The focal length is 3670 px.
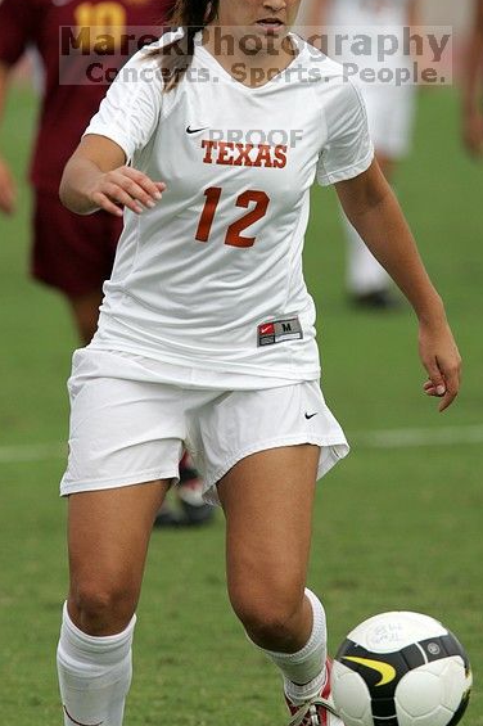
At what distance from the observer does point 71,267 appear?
47.8ft

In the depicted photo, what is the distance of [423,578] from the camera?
12961mm

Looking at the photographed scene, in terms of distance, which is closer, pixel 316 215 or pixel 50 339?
pixel 50 339

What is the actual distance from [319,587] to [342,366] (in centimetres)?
903

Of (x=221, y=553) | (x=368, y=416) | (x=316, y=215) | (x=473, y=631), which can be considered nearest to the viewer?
(x=473, y=631)

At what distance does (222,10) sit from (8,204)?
6.35m

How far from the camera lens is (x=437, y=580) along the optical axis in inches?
510

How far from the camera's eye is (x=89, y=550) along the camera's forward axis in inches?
327

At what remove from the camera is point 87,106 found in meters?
14.4

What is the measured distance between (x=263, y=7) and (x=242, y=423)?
991 mm

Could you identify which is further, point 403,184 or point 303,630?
point 403,184

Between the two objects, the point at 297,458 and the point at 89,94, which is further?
the point at 89,94

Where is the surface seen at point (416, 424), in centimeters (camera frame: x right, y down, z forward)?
(89, 31, 1867)

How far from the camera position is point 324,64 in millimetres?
9076

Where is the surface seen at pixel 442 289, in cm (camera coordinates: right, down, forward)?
(149, -54, 2713)

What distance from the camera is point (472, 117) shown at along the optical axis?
1973 cm

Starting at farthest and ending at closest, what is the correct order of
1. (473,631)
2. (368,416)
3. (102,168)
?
(368,416) → (473,631) → (102,168)

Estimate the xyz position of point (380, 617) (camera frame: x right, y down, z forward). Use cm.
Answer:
(34, 62, 895)

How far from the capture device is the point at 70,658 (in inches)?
336

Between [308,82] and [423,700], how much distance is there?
1.54m

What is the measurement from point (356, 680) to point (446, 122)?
35861 mm

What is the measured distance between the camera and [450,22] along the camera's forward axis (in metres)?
59.5

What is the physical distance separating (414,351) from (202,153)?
14.2 m
